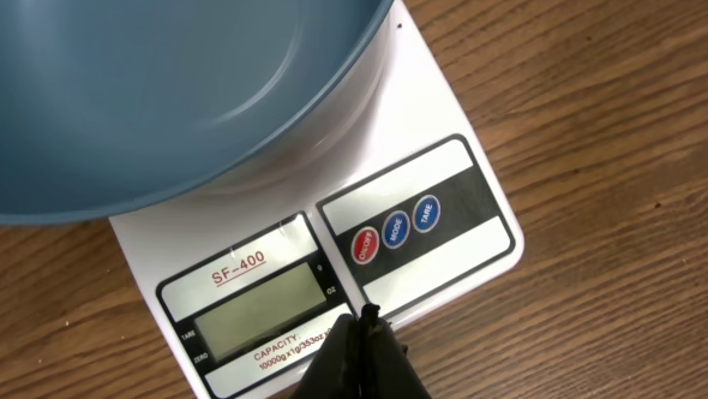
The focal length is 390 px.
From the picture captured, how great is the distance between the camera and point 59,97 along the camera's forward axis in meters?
0.140

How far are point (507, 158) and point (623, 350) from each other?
0.102 meters

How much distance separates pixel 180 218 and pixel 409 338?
0.111 meters

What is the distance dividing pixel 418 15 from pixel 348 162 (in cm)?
8.8

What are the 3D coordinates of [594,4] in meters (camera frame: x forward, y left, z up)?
(0.189, -0.121, 0.098)

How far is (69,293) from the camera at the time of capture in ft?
0.594

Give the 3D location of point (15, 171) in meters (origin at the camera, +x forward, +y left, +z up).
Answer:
(0.107, 0.091, 0.008)

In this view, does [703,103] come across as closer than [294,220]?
No

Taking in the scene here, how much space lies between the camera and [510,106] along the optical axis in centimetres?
18.5

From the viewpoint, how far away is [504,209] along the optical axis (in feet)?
0.534

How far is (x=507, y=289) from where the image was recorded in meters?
0.176

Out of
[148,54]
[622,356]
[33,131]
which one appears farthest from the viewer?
[622,356]

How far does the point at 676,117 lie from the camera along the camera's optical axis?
183 mm

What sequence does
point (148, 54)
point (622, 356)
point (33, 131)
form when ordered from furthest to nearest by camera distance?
1. point (622, 356)
2. point (148, 54)
3. point (33, 131)

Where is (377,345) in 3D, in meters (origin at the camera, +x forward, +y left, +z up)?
(0.076, -0.005, -0.028)

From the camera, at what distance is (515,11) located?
19.0cm

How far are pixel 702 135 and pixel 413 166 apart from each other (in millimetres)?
146

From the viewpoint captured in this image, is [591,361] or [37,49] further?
[591,361]

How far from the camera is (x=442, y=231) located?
162 mm

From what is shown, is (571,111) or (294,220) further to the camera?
(571,111)

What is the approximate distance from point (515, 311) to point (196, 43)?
17.6cm

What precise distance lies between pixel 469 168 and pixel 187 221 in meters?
0.118

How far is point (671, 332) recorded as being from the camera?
17.3 cm
